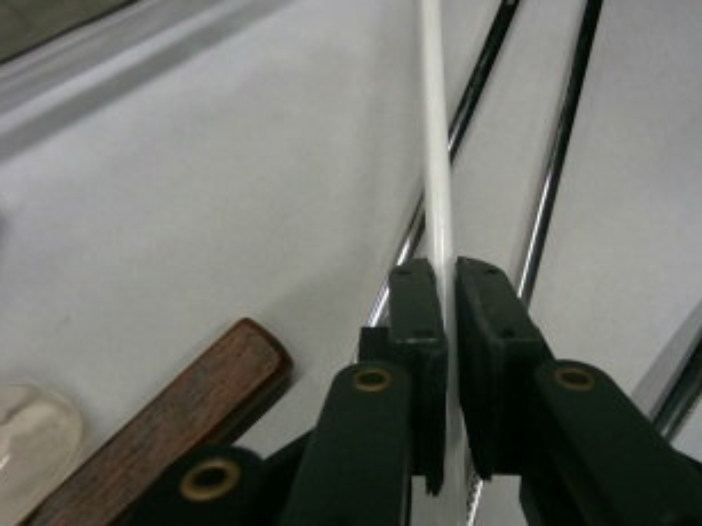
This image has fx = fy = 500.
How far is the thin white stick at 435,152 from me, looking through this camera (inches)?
I'd say 4.8 in.
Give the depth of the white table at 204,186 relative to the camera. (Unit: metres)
0.137 m from the camera.
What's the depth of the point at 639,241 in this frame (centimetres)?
Depth: 14.2 cm.
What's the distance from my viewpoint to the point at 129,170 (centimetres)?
Maybe 13.6 cm.
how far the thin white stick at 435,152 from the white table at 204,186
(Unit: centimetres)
Around 6.2 cm, point to point.
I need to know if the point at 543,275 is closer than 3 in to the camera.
no
